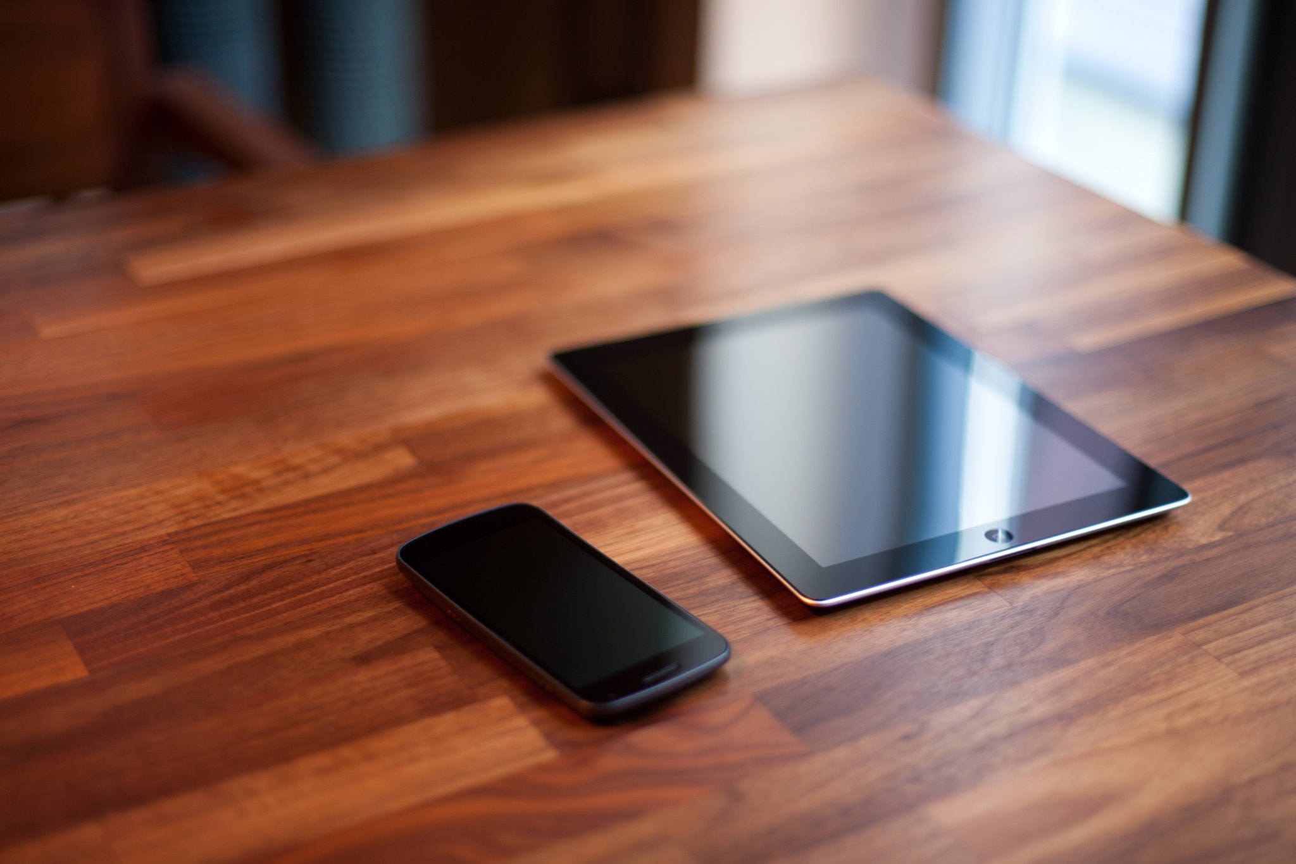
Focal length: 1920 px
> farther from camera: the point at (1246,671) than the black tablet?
nope
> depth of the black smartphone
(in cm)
72.5 centimeters
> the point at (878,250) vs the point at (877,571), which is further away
the point at (878,250)
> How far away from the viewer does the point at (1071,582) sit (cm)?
75.4 centimeters
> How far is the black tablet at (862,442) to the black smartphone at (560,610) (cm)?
17.5 centimeters
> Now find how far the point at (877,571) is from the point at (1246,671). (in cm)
14.2 centimeters
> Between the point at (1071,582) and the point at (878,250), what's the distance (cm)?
30.5 centimeters
